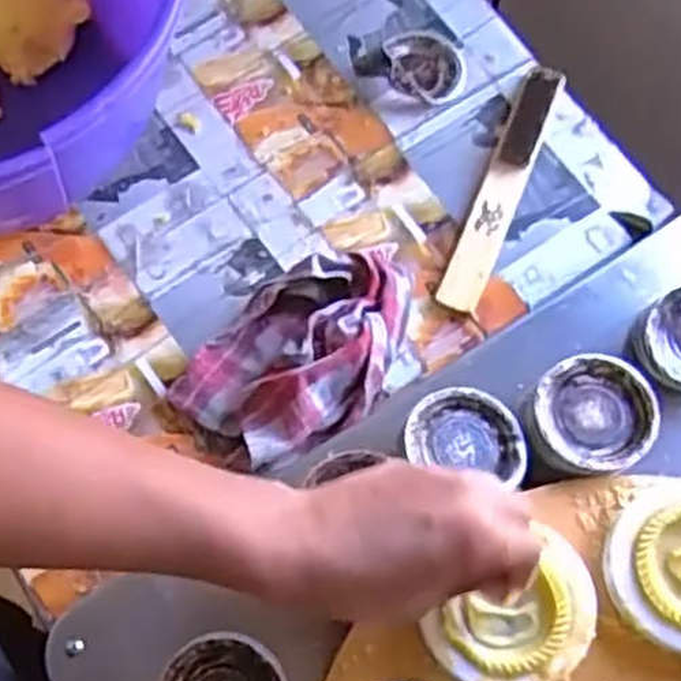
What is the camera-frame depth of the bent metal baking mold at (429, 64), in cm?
78.2
